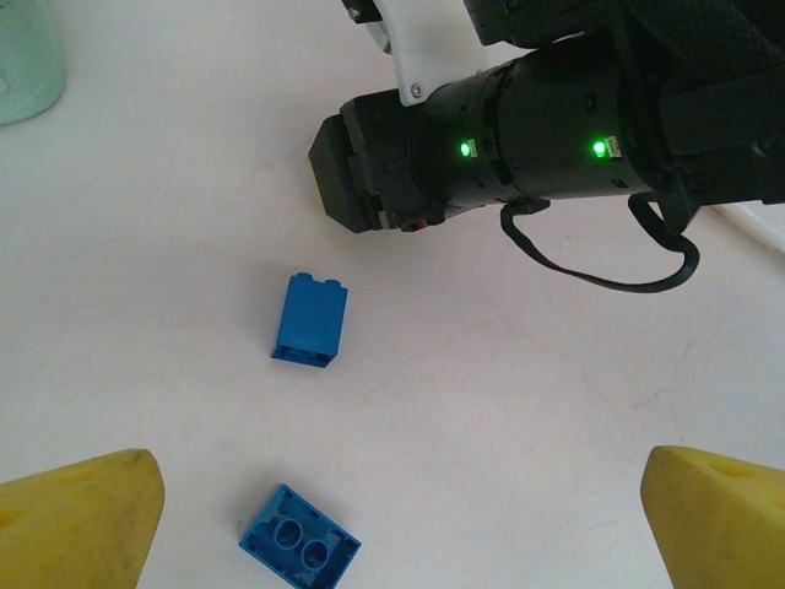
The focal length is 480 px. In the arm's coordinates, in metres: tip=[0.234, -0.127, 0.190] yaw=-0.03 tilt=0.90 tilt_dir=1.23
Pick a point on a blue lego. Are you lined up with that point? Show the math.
Blue lego: at (292, 539)
Going straight down, the gripper lands at: (287, 485)
Error right in the picture ≈ 0.005 m
Error up in the picture ≈ -0.023 m
Picture right, in the arm's axes = (cos(yaw), sin(yaw)) = (cos(-0.03), sin(-0.03)) = (1.000, -0.030)
Picture up, in the arm's axes = (-sin(yaw), cos(yaw)) = (0.030, 1.000)
Move = error right * picture right + error up * picture up = 0.005 * (1.000, -0.030) + (-0.023) * (0.030, 1.000) = (0.004, -0.023) m
Goal = tip + move = (0.234, -0.127) + (0.004, -0.023) = (0.238, -0.150) m
Length of the move = sqrt(0.004^2 + (-0.023)^2) = 0.023 m
Lined up (within 0.02 m)? 0.023 >= 0.02, so no
